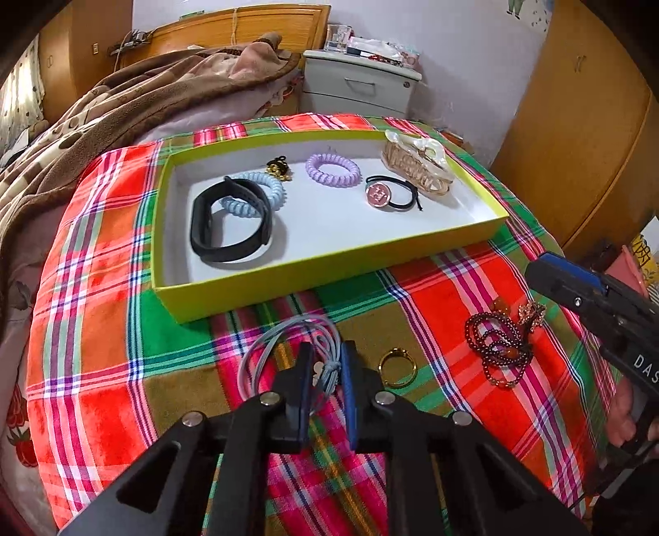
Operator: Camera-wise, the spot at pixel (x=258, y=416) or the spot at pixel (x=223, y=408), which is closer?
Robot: spot at pixel (x=258, y=416)
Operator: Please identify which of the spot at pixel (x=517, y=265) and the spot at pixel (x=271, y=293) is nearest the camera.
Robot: spot at pixel (x=271, y=293)
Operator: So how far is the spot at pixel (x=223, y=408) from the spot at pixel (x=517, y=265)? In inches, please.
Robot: 10.4
